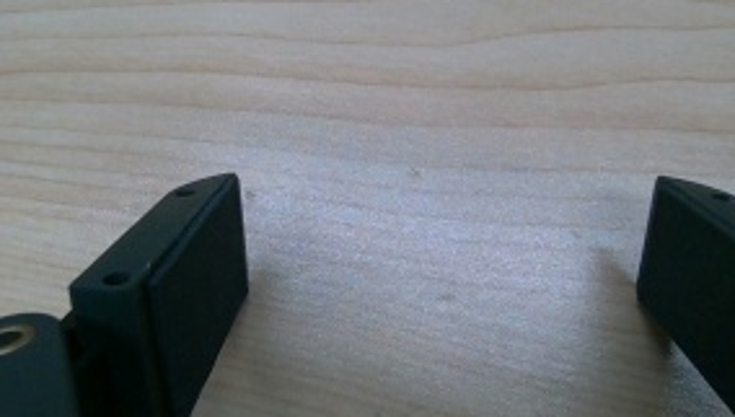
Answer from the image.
Estimate, in the real 3D scene, the distance from the surface at (x=446, y=286) to the surface at (x=273, y=91).
2.2 inches
What's the depth of the surface at (x=115, y=29) in this frame?
5.3 inches
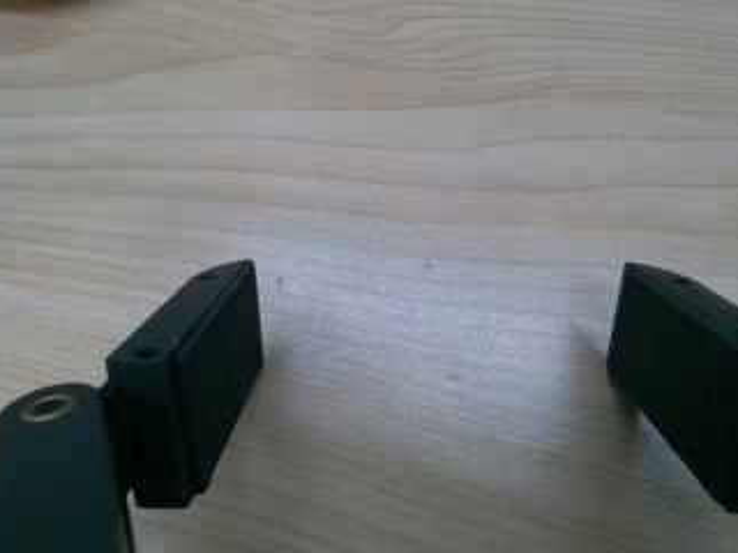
Estimate, in the real 3D scene, the distance from the surface at (x=550, y=418) to the surface at (x=206, y=339).
2.6 inches
What's the depth of the surface at (x=390, y=31) in this frame?
5.9 inches
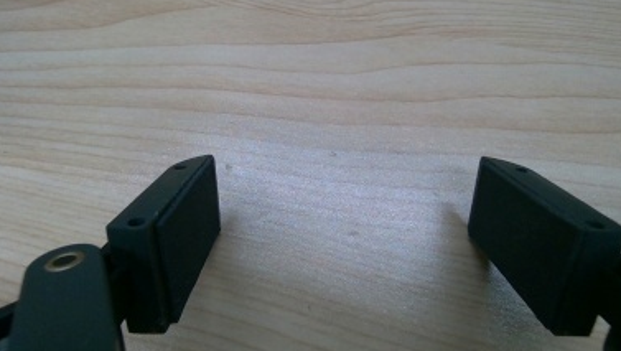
Estimate, in the real 3D scene, the distance from the surface at (x=30, y=211) to the surface at (x=109, y=99).
1.7 inches
What's the depth of the surface at (x=98, y=119) in this frame?
4.7 inches
